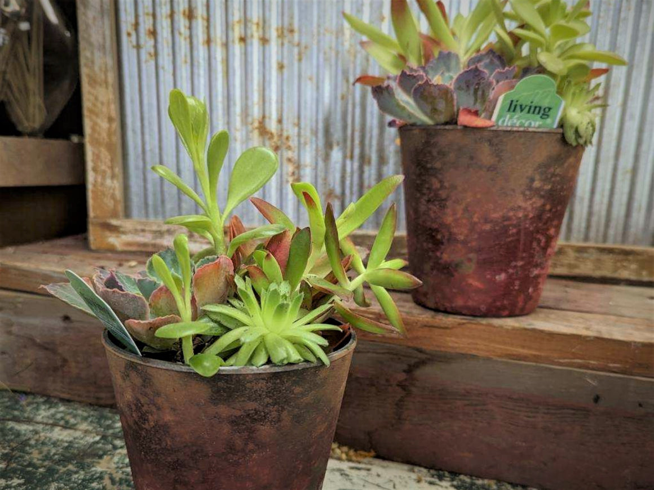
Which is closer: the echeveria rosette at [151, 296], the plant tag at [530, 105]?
the echeveria rosette
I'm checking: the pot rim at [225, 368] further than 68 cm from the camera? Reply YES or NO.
NO
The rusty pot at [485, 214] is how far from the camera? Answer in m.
about 0.558 m
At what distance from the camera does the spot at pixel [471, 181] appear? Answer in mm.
about 555 mm
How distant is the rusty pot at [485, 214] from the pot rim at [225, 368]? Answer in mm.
about 244 mm
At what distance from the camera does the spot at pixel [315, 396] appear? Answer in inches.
about 16.4 in
